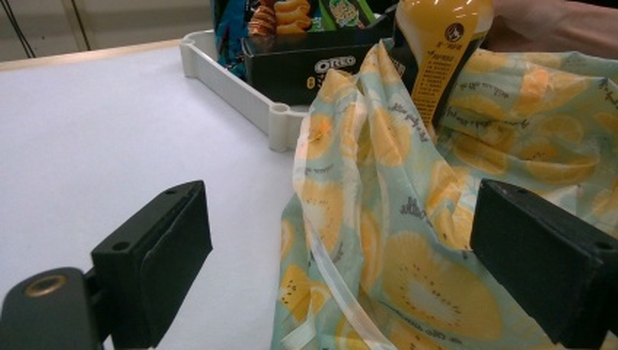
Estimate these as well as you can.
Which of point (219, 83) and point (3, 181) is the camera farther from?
Point (219, 83).
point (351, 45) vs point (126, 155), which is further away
Point (351, 45).
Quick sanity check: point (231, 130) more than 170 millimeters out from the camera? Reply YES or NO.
YES.
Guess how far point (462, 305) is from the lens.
116 millimeters.
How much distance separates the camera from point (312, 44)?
299 millimeters.
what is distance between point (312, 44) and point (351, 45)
39 millimeters.
